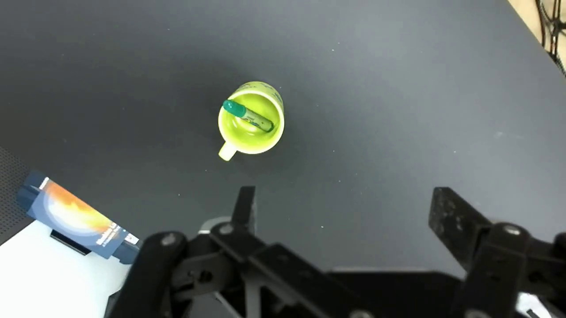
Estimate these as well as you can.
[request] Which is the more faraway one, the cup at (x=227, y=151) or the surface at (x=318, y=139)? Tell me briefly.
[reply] The surface at (x=318, y=139), it's more distant.
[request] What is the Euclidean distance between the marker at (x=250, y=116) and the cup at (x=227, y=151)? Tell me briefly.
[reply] Straight line: 6.1 cm.
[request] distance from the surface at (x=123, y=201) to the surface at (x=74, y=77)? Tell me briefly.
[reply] I get 21.7 cm.
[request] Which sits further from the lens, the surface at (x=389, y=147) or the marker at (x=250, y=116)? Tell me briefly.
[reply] My answer is the surface at (x=389, y=147).
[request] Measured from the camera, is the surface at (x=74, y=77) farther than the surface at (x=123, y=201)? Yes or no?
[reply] No
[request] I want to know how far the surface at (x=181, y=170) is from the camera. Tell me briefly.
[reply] I'd estimate 55.6 cm.
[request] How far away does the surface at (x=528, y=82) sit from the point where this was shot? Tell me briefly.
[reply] Close to 50.0 cm.
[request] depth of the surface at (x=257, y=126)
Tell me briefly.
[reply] I'd estimate 47.6 cm.
